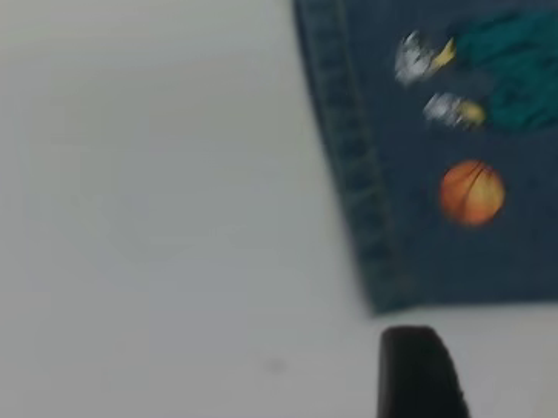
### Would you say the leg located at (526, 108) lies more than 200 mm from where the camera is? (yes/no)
Yes.

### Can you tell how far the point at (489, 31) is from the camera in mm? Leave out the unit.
399

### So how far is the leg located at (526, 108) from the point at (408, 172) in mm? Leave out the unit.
56

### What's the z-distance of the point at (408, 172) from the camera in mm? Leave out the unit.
377

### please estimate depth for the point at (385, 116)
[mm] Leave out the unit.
386

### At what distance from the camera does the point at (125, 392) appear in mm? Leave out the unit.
350

